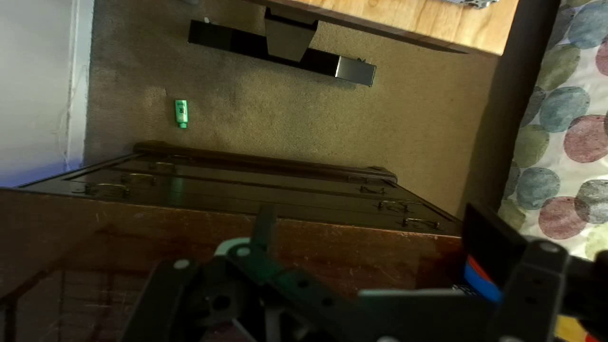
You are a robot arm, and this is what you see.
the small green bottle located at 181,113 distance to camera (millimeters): 1228
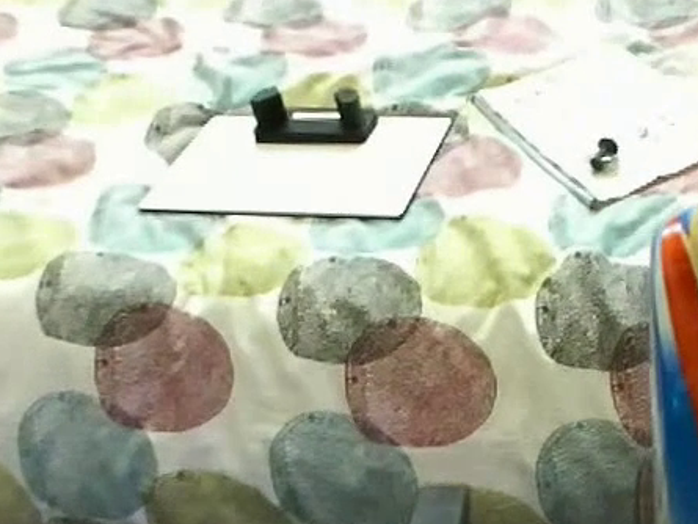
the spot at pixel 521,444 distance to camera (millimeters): 992
